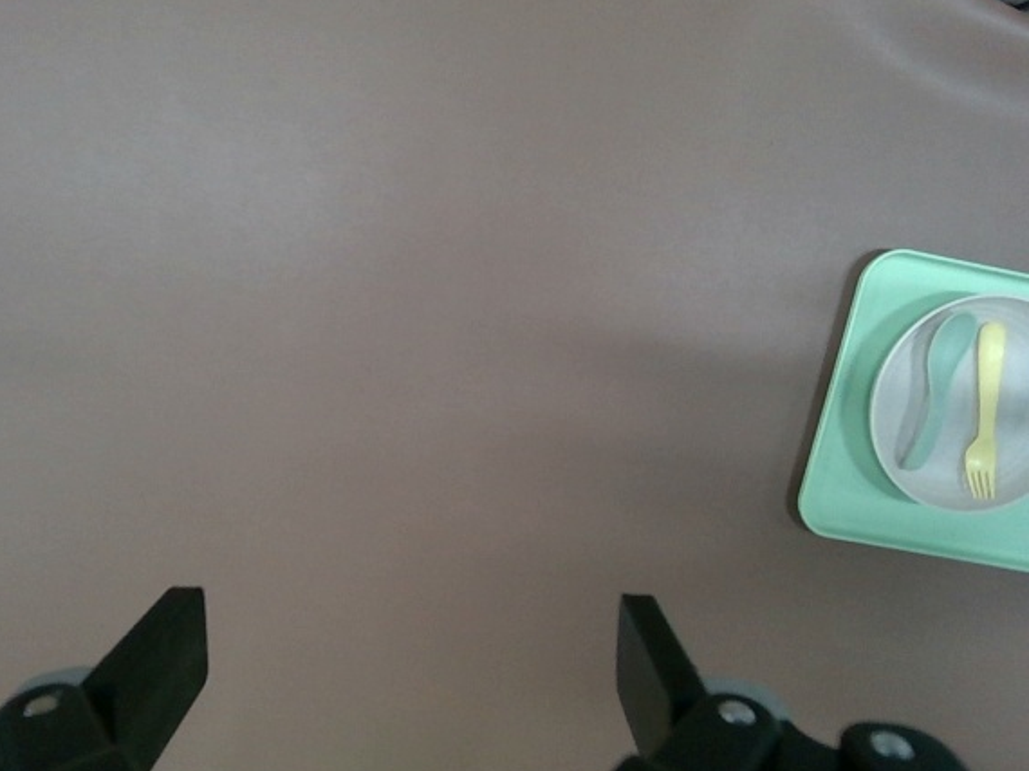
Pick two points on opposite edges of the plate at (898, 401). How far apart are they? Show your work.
Physical size ≈ 18.4 cm
Edges: (949, 304), (949, 508)
Size in pixels = 508 − 304 = 204 px
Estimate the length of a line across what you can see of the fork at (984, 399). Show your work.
Physical size ≈ 15.9 cm
Edges: (978, 499), (989, 322)
Size in pixels = √((989 − 978)² + (499 − 322)²) = 177 px
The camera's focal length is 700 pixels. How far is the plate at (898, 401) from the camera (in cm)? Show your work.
Depth = focal length × physical size / size in pixels = 700 × 18.4 / 204 = 63.1 cm
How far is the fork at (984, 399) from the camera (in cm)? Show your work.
Depth = focal length × physical size / size in pixels = 700 × 15.9 / 177 = 62.9 cm
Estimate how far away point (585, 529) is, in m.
0.64
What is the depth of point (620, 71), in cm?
57.8
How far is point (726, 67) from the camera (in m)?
0.58
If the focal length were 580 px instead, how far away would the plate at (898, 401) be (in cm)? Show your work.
Depth = focal length × physical size / size in pixels = 580 × 18.4 / 204 = 52.3 cm
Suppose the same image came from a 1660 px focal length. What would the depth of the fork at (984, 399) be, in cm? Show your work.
Depth = focal length × physical size / size in pixels = 1660 × 15.9 / 177 = 149.1 cm
